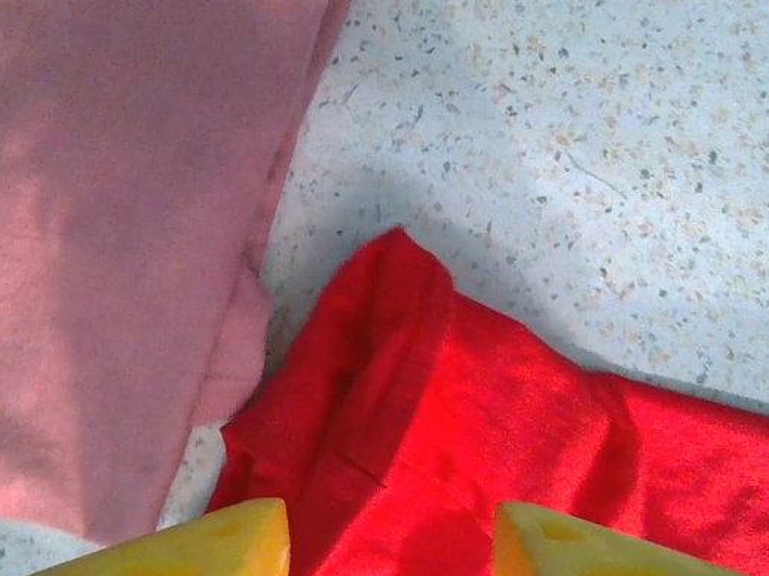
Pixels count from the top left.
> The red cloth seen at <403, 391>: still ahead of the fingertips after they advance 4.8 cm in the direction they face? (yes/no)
Yes
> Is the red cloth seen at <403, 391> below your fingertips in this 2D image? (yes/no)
No
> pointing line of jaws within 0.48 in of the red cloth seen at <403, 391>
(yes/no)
No
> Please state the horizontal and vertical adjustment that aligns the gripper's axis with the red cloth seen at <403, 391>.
Right: 0.4 cm, then down: 2.7 cm
